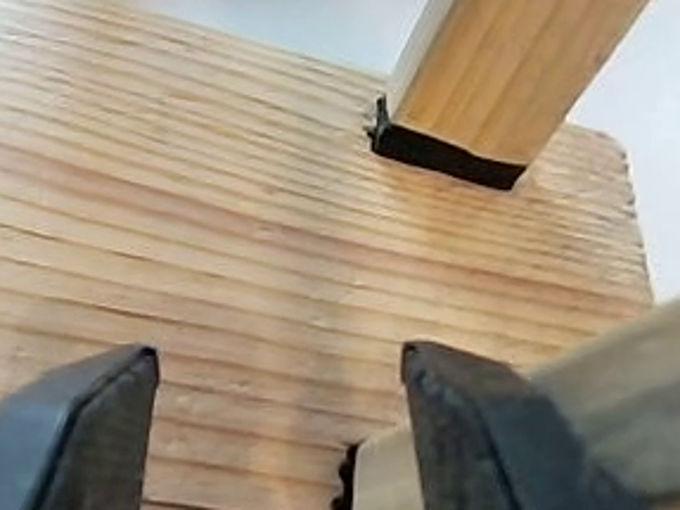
| closer to camera (the point at <13, 188> vs the point at <17, 440>) | The point at <17, 440> |
| the point at <162, 300> observed depth | 5.0 in |
| the point at <200, 307> camera distance | 5.1 in |
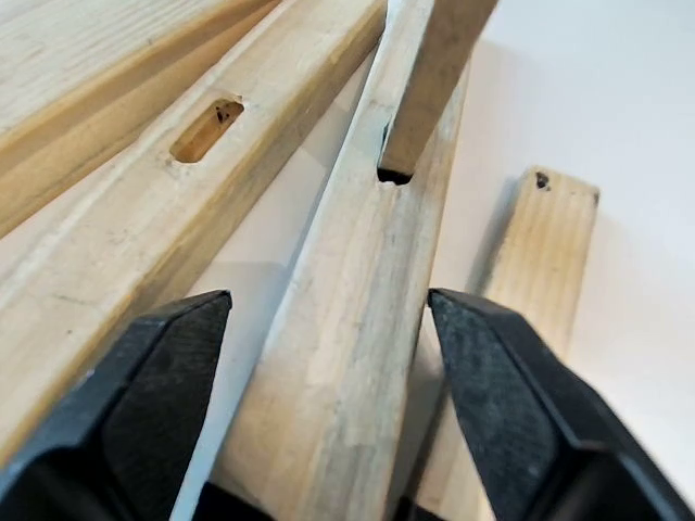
| closer to camera (the point at <128, 233> vs the point at <306, 160>) | The point at <128, 233> |
| the point at <102, 89> observed depth | 5.3 in |
| the point at <163, 405> camera distance | 2.6 in |
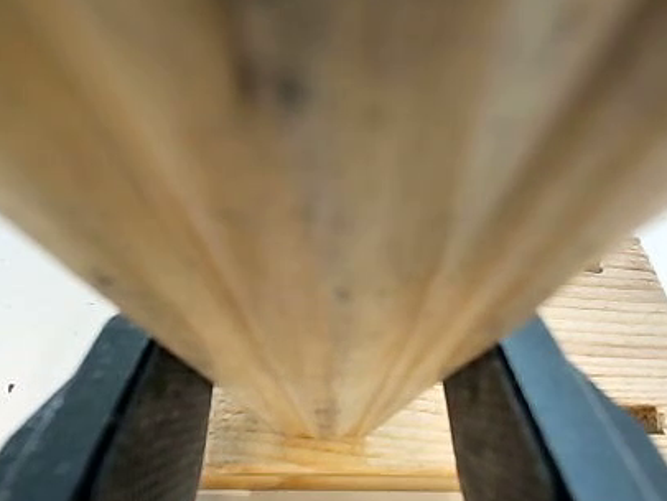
| closer to camera (the point at <493, 383> vs the point at <433, 135>) | The point at <433, 135> |
| the point at <135, 396> observed depth | 2.5 in |
| the point at <335, 417> camera distance | 3.5 in |
